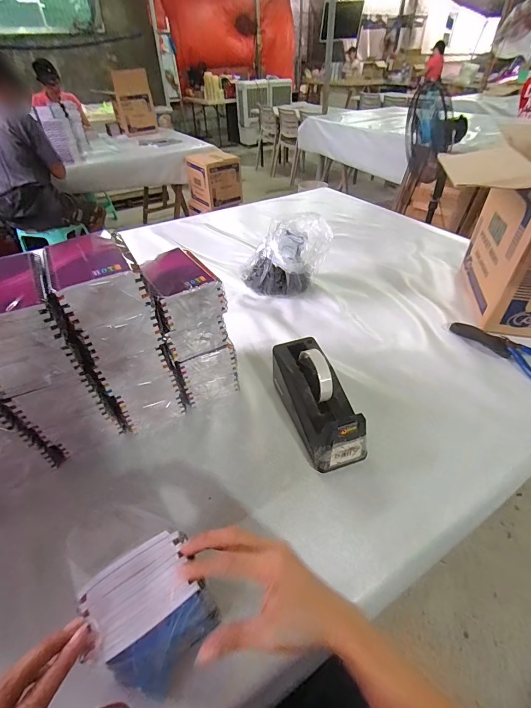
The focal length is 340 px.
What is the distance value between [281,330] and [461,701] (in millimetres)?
1050

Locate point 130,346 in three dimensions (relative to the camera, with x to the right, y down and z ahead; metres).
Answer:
(-0.175, -0.010, 0.437)

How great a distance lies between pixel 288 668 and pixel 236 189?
2372 millimetres

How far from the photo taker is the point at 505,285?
63.5 cm

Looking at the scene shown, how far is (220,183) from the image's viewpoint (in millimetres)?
2135

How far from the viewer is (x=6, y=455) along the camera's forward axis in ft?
1.472

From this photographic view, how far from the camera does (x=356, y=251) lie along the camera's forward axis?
106.8 cm

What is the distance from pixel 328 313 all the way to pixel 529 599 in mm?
1070

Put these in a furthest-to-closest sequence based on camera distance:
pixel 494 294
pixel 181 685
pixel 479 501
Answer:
1. pixel 494 294
2. pixel 479 501
3. pixel 181 685

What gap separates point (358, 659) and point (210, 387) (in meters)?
0.397

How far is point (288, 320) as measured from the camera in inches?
30.31

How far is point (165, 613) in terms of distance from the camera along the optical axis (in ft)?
0.867

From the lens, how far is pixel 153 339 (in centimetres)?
45.0

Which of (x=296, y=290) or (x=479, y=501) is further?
(x=296, y=290)

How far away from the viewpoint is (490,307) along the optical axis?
0.678 meters

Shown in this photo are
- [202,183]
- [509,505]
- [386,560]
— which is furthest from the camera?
[202,183]

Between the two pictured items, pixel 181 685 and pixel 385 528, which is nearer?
pixel 181 685

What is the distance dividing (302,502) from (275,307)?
474 millimetres

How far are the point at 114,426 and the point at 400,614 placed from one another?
1013 mm

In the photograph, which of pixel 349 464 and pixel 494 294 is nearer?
pixel 349 464

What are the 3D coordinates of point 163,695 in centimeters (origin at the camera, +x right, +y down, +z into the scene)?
(-9.7, 32.4, 31.9)

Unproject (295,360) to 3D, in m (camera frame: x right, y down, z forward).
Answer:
(0.049, 0.010, 0.540)

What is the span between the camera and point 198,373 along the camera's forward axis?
541 mm
